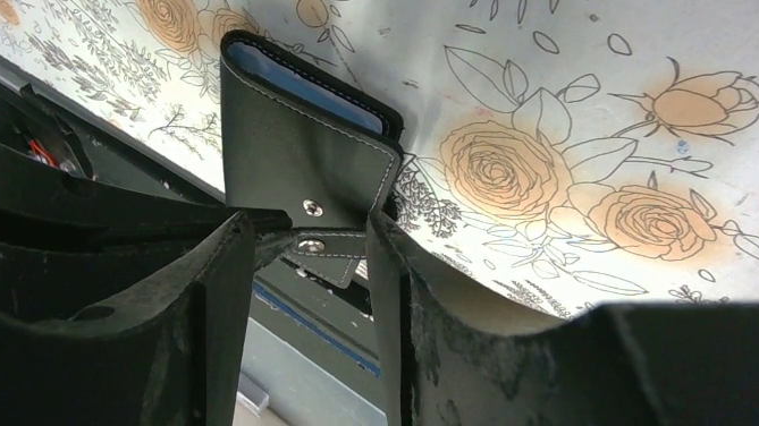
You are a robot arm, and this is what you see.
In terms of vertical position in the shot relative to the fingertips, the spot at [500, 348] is further down.
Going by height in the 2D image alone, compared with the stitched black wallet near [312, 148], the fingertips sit lower.
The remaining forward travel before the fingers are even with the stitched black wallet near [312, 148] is 33 millimeters.
